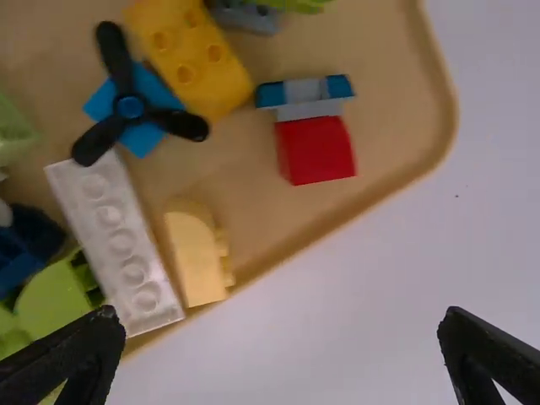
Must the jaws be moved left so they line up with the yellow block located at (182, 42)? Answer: yes
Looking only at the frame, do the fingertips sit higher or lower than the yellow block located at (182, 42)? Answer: Lower.
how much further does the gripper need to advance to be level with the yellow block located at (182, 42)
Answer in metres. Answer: 0.090 metres.
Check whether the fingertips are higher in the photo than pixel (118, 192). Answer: No.
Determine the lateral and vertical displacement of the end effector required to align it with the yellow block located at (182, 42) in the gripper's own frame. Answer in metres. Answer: 0.042 metres to the left, 0.074 metres up.
